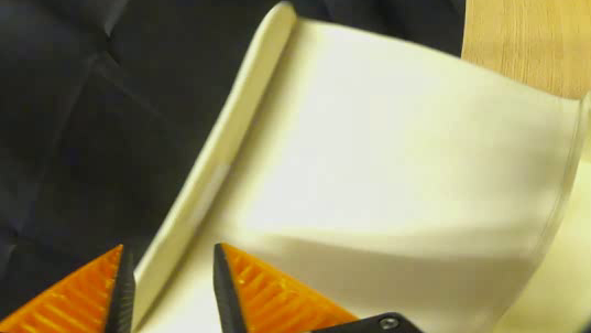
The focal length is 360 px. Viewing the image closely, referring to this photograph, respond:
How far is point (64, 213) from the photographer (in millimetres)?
481

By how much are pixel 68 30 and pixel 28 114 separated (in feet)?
0.533

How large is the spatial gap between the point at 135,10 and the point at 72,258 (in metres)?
0.484

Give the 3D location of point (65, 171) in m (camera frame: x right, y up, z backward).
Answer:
(-0.344, -0.021, -0.471)

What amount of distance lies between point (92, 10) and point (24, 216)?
0.394m

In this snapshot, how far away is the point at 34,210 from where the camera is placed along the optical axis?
44.8 centimetres

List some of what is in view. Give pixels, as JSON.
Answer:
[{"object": "wooden desk", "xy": [566, 31]}, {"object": "cream lid", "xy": [214, 152]}]

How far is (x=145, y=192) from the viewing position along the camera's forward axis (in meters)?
0.566

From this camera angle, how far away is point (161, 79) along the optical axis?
537 mm

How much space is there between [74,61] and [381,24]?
715 millimetres

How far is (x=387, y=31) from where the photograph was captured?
846 mm

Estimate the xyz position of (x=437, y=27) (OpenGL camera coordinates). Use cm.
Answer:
(41.3, 38.8, -86.4)

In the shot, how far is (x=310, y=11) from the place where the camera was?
0.747m

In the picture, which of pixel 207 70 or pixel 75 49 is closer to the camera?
pixel 75 49

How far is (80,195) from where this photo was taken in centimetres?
49.5

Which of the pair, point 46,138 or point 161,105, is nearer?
point 46,138

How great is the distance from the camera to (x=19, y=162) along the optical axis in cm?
41.8

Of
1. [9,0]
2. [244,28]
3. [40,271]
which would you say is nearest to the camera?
[9,0]
